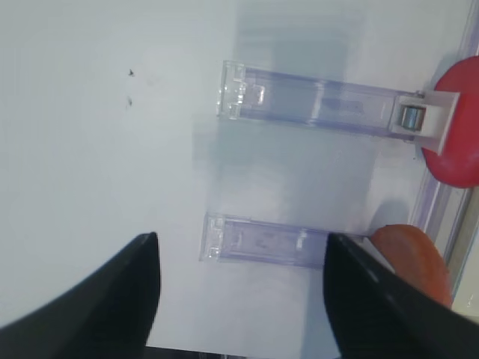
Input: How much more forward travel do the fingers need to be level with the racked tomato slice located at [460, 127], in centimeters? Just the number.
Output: 10.7
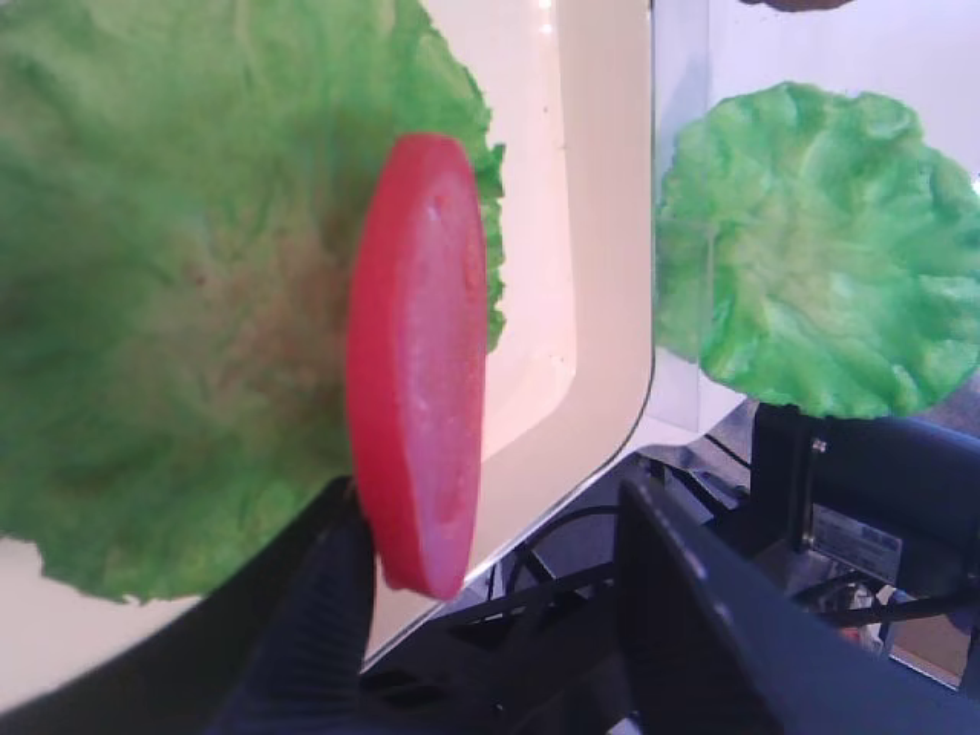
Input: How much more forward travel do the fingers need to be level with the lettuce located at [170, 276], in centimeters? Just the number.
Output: 1.9
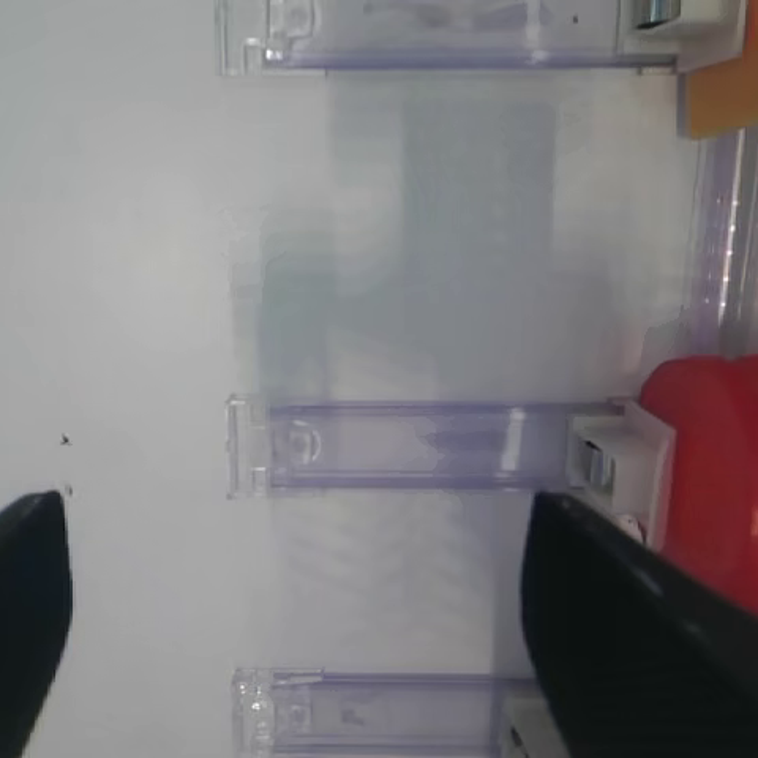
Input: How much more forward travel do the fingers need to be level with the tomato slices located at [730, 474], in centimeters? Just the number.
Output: 8.3
